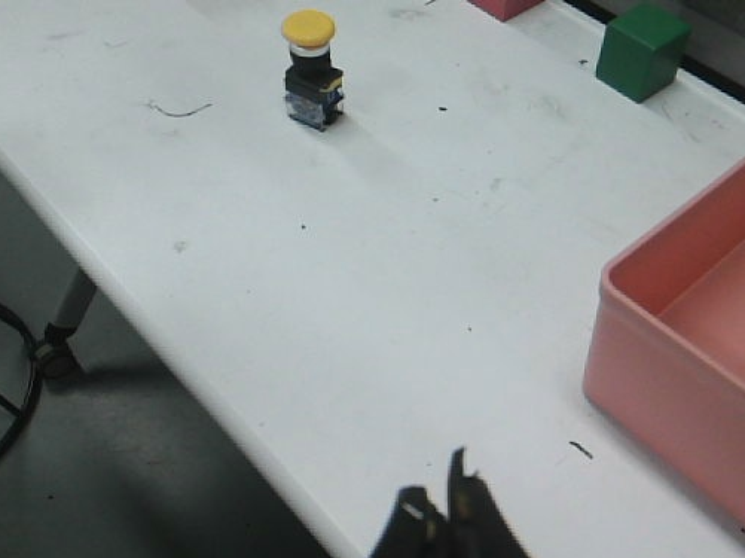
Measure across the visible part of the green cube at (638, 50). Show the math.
Real span ≈ 6.2 cm
Edges: (604, 38), (676, 65)
Span in pixels = √((676 - 604)² + (65 - 38)²) = 77 px
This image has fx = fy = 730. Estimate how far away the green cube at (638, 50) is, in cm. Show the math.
Depth = focal length × real span / span in pixels = 730 × 6.2 / 77 = 58.8 cm
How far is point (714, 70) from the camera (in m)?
0.610
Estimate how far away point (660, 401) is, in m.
0.371
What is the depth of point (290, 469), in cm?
39.7
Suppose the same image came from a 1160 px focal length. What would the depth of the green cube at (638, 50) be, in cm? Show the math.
Depth = focal length × real span / span in pixels = 1160 × 6.2 / 77 = 93.4 cm
